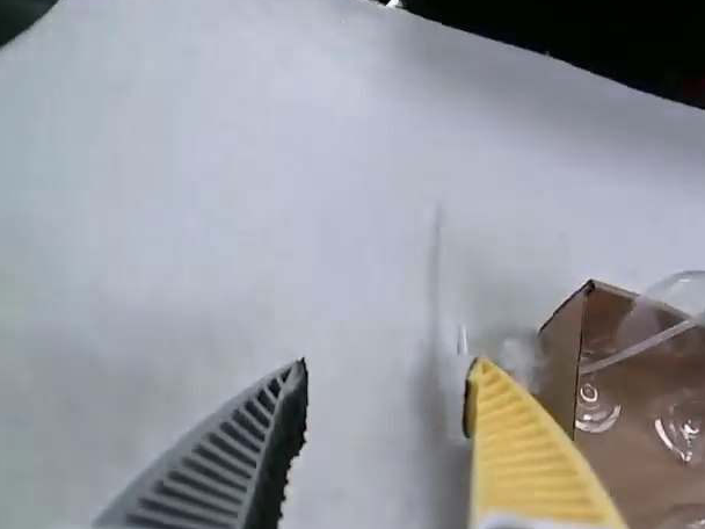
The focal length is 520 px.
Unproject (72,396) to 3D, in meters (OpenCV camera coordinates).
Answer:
(-0.122, 0.057, 0.228)

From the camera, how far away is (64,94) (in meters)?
0.320

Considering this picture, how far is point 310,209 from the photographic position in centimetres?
30.3

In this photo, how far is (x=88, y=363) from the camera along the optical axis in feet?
0.776

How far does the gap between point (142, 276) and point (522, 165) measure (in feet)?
0.807

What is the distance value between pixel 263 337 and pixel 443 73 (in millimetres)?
246

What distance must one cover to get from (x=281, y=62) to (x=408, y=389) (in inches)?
9.64

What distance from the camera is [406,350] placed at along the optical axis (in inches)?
10.42

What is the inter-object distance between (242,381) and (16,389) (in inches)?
3.76

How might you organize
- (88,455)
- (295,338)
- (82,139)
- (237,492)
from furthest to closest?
(82,139) → (295,338) → (88,455) → (237,492)

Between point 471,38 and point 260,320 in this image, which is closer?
point 260,320

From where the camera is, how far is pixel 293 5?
40.5 centimetres

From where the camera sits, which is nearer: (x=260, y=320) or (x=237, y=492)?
(x=237, y=492)

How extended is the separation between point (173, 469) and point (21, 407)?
7.00 inches

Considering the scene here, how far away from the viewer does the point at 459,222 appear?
31.5cm

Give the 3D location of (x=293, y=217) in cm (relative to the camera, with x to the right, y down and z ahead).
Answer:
(-3.4, -2.7, 29.9)

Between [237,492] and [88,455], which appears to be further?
[88,455]

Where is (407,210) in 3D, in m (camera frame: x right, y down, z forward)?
(0.033, -0.032, 0.314)

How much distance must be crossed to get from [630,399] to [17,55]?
411 mm

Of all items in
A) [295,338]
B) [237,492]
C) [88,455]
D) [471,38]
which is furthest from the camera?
[471,38]

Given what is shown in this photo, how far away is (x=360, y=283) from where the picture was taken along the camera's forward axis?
28.2cm

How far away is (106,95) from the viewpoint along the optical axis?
12.79 inches

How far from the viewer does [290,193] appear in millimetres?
307
